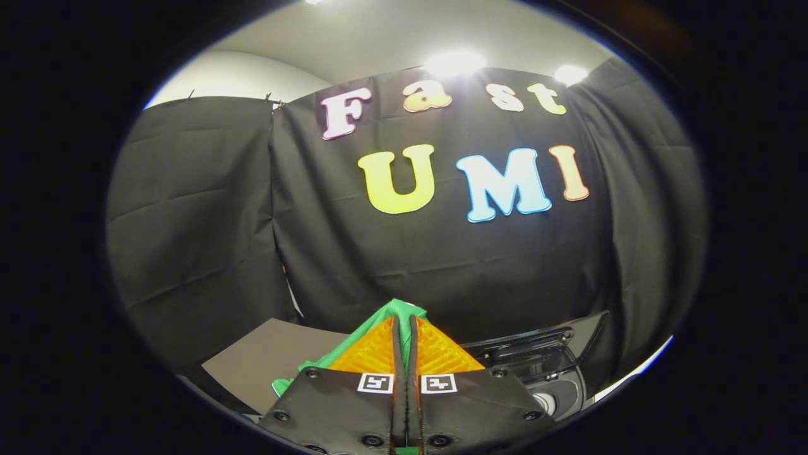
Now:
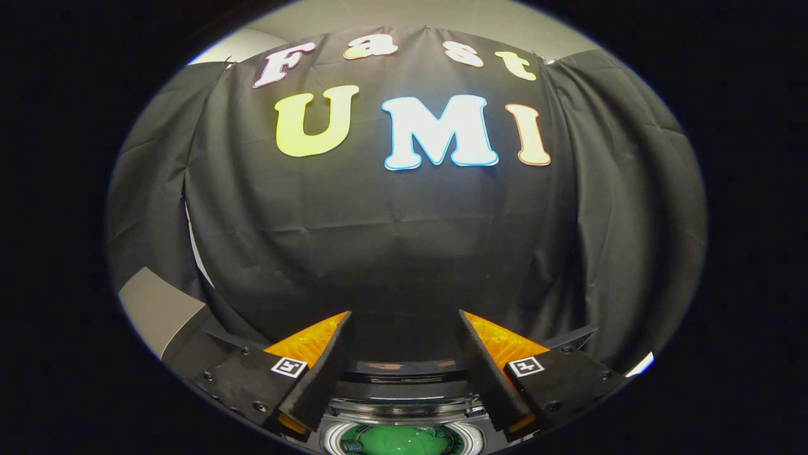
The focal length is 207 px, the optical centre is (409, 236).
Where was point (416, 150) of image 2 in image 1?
[490, 204]
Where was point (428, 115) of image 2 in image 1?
[495, 173]
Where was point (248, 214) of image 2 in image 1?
[349, 261]
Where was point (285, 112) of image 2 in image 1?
[371, 170]
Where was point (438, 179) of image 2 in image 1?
[509, 225]
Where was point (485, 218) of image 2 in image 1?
[545, 250]
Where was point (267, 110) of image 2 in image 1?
[350, 167]
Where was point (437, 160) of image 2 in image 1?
[507, 212]
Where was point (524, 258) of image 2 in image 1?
[574, 276]
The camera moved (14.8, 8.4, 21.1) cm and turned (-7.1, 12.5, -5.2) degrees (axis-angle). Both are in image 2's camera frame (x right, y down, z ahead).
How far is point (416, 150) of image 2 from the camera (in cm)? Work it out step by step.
Same point in image 1: (490, 204)
Lens distortion: too large to triangulate
Depth by eye ≈ 59.8 cm
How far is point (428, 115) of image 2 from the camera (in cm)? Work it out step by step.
Same point in image 1: (495, 173)
Lens distortion: too large to triangulate
Depth by eye ≈ 57.4 cm
